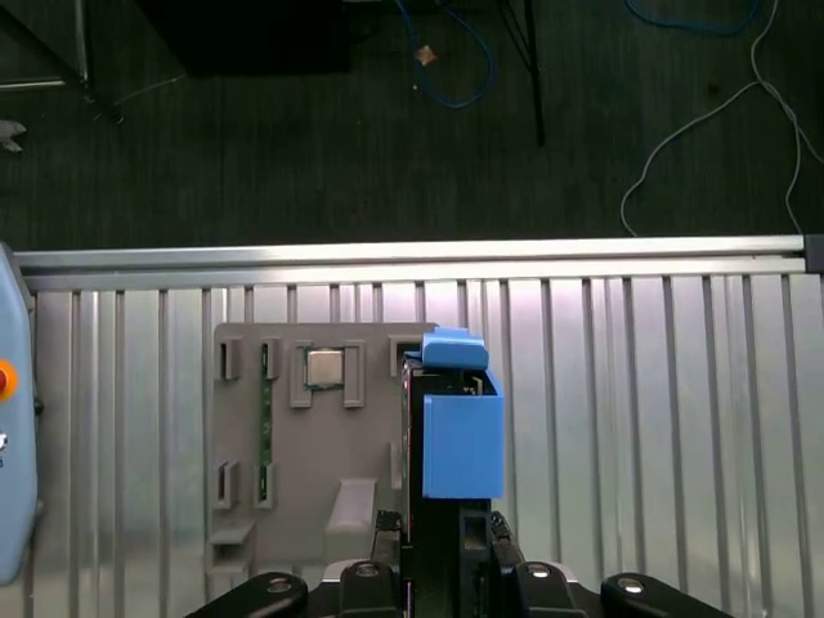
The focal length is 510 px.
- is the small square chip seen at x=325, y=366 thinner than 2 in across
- Yes.
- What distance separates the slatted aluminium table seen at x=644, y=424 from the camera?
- Roughly 18.8 in.
